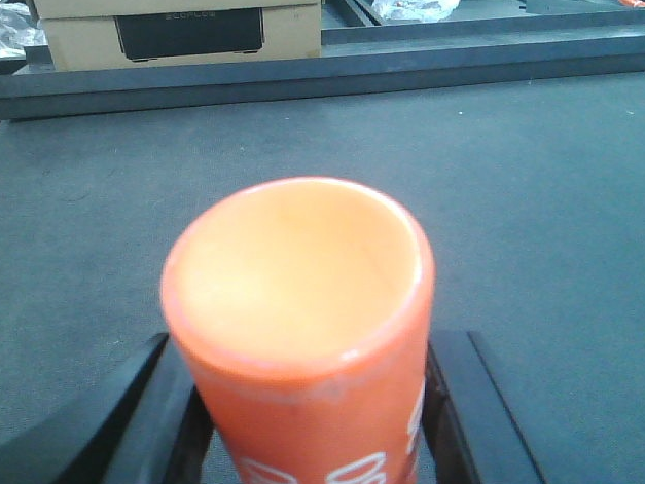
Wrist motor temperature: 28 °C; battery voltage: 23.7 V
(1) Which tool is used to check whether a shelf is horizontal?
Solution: A spirit level
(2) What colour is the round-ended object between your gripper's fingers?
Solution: Orange
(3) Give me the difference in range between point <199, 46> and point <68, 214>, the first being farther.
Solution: 203 mm
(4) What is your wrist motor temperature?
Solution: My wrist motor temperature is 28 °C.
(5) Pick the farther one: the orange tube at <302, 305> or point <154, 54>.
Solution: point <154, 54>
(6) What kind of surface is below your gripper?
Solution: A flat, dark blue-green surface
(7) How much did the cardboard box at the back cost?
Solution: I can't tell from the photo.
